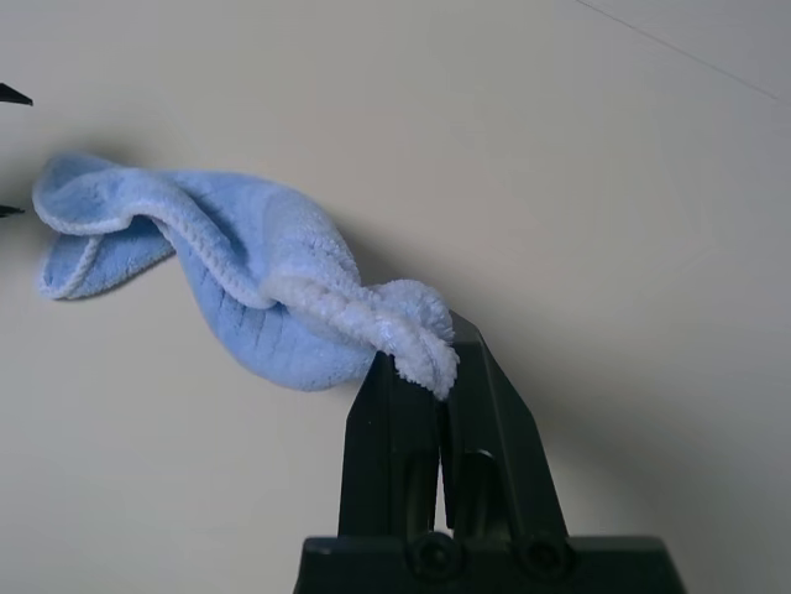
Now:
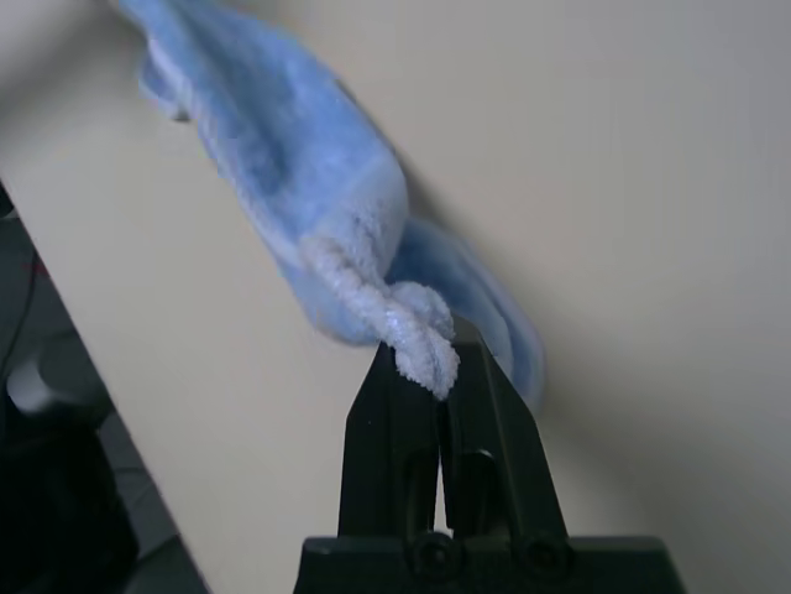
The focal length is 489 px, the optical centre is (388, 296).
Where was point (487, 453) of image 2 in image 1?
on the gripper
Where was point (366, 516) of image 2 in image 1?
on the gripper
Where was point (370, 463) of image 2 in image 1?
on the gripper
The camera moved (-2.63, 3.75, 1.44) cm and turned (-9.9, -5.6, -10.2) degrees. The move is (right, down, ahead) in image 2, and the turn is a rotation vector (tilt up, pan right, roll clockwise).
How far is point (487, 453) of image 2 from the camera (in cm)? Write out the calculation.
In image 1: it moves with the camera, so can't triangulate
Estimated depth ≈ 8.2 cm
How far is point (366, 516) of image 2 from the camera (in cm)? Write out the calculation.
In image 1: it moves with the camera, so can't triangulate
Estimated depth ≈ 7.3 cm
